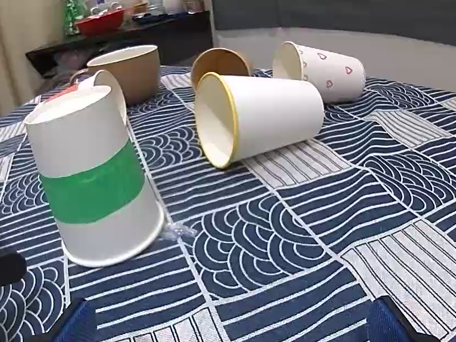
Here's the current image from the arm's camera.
<question>Distance from camera: which is greater, the heart-print cup @ <337, 76> or the yellow-rimmed cup @ <245, 116>?</question>
<answer>The heart-print cup.</answer>
<question>length the yellow-rimmed cup @ <245, 116> please
Answer in millimetres.</question>
<answer>Around 108 millimeters.</answer>
<question>Give the 3D distance separating the yellow-rimmed cup @ <245, 116> and the heart-print cup @ <337, 76>. Answer in millimetres.</question>
<answer>Around 166 millimeters.</answer>
